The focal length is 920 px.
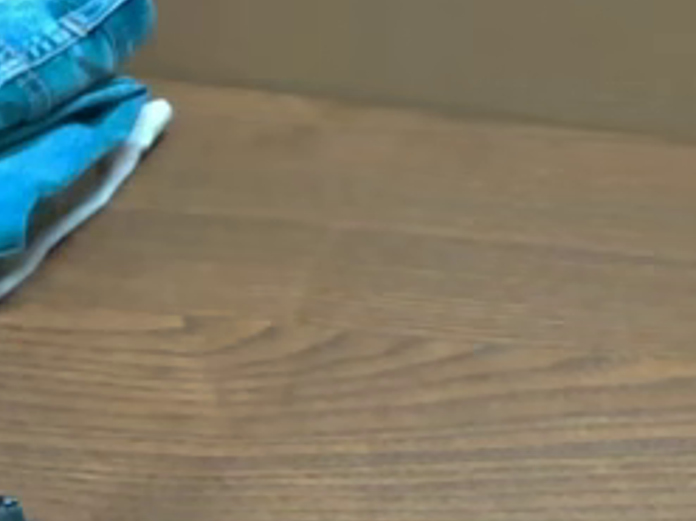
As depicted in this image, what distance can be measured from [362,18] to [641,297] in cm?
26.5

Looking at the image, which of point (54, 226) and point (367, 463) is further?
point (54, 226)

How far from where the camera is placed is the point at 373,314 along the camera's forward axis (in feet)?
1.372

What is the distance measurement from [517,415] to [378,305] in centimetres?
9.0

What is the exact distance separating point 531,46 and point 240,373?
32.0 cm

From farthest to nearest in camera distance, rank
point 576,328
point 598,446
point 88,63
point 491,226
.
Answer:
point 491,226 > point 88,63 > point 576,328 > point 598,446

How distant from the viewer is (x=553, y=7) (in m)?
0.569

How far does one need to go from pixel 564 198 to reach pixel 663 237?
62 mm

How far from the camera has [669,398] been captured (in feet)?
1.240

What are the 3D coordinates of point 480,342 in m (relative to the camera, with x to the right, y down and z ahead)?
(0.060, 0.036, 0.406)

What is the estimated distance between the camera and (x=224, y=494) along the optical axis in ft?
1.071

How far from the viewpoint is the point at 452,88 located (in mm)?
607

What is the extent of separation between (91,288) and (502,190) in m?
0.233

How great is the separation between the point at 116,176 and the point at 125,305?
0.103m

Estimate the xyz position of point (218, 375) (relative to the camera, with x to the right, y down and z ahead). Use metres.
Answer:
(-0.050, 0.046, 0.377)

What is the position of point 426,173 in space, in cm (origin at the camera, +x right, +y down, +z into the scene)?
(4.8, -5.2, 53.7)

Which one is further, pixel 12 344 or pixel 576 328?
pixel 576 328

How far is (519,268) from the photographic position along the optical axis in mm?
458

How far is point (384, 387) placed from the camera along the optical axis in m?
0.377

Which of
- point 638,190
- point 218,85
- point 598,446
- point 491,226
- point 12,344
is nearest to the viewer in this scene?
point 598,446

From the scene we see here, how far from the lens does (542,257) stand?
46.6cm

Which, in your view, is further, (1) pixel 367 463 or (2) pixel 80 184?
(2) pixel 80 184

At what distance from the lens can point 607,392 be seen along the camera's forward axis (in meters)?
0.380
